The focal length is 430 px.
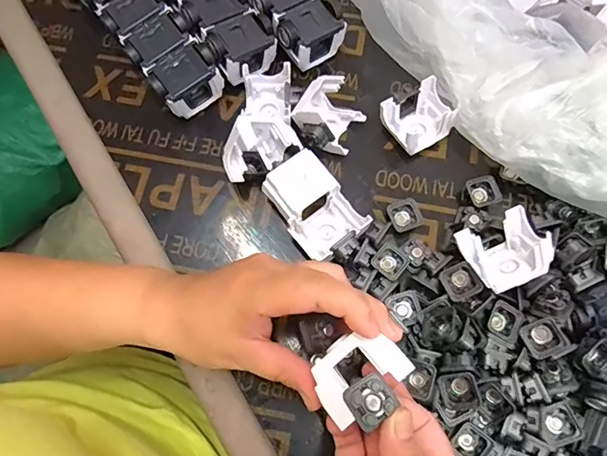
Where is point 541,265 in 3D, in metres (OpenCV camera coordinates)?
(0.181, 0.028, 0.328)

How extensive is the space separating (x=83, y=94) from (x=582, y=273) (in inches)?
18.73

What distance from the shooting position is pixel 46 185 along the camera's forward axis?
96.6 centimetres

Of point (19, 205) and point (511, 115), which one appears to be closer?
point (511, 115)

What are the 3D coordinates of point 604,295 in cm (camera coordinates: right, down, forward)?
(24.5, 5.5, 35.2)

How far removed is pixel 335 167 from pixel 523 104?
0.164 metres

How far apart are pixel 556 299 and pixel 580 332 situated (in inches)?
1.36

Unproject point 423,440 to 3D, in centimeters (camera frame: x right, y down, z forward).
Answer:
(7.1, 12.6, 25.7)

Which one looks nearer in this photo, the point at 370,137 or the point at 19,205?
the point at 370,137

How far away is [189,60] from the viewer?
389mm

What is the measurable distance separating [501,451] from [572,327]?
111mm

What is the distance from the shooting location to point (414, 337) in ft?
1.137

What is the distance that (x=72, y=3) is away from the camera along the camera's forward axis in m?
0.463

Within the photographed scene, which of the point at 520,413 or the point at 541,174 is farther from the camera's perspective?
the point at 541,174

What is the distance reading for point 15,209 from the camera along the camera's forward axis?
0.946m

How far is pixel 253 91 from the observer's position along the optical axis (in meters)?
0.413

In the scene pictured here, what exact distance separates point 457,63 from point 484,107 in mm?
45

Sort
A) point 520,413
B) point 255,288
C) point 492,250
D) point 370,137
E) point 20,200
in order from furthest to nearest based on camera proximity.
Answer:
point 20,200 → point 370,137 → point 492,250 → point 520,413 → point 255,288

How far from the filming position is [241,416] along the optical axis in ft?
1.102

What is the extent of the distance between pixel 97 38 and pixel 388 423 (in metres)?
0.447

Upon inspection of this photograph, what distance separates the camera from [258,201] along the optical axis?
0.395 metres

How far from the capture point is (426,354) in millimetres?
339

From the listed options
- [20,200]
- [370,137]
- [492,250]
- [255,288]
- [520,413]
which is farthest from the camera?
[20,200]
